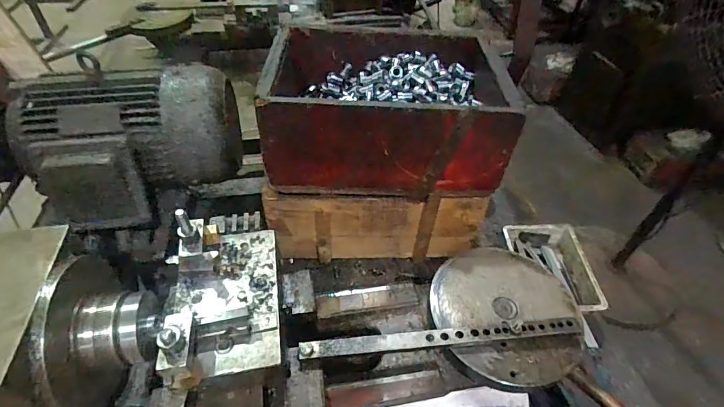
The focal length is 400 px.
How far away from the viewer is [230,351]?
41.2cm

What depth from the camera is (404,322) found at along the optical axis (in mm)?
543

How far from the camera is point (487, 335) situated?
0.476m

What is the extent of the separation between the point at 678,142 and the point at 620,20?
0.670 metres

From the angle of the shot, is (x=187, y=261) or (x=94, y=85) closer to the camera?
(x=187, y=261)

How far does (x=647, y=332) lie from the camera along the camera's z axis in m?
1.374

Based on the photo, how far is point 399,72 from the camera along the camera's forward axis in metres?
0.639

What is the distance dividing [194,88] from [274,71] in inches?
5.18

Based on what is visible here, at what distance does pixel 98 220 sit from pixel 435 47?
593mm

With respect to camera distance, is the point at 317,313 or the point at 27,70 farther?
the point at 27,70

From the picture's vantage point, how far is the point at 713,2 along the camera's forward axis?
5.150 ft

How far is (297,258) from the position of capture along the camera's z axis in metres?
0.723

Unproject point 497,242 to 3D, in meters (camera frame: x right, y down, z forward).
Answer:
(0.256, 0.073, 0.764)

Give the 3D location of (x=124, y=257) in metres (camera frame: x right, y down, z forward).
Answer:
(-0.377, 0.086, 0.641)

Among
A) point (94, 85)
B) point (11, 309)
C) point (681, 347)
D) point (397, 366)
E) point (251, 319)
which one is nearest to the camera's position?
point (11, 309)

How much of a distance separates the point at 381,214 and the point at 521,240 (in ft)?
0.945

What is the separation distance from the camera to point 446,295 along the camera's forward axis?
1.709ft

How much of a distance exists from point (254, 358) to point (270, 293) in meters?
0.074

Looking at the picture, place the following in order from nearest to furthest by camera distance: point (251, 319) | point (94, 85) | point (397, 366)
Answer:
1. point (251, 319)
2. point (397, 366)
3. point (94, 85)

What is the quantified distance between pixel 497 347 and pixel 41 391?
1.471ft

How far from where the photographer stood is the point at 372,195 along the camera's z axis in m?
0.616

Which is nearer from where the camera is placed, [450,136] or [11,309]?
[11,309]

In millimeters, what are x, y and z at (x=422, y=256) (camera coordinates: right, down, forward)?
(107, 94, 715)
